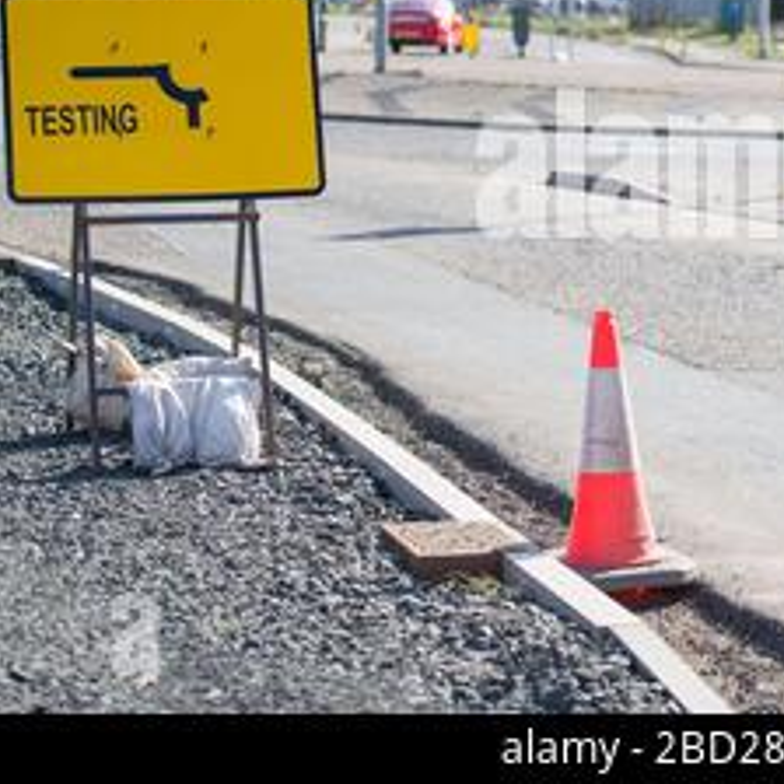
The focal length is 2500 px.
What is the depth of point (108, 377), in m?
9.48
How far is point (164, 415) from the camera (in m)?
9.03
